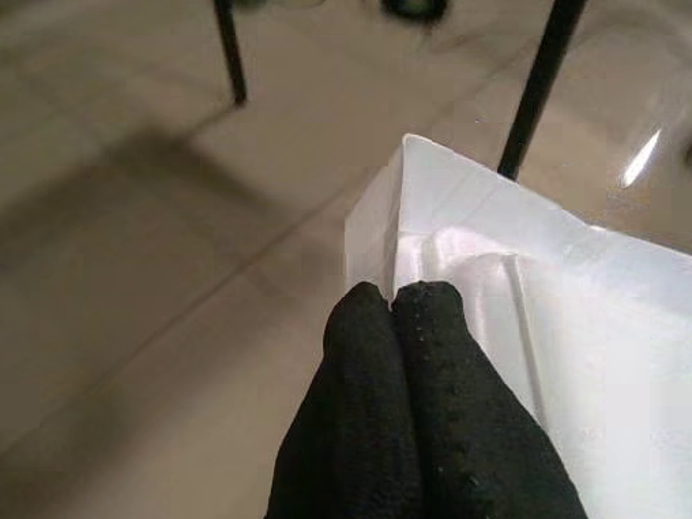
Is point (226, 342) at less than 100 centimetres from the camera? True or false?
True
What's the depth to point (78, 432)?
Point (78, 432) sits about 78.2 centimetres away.
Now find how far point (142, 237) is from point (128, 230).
About 2.7 centimetres.
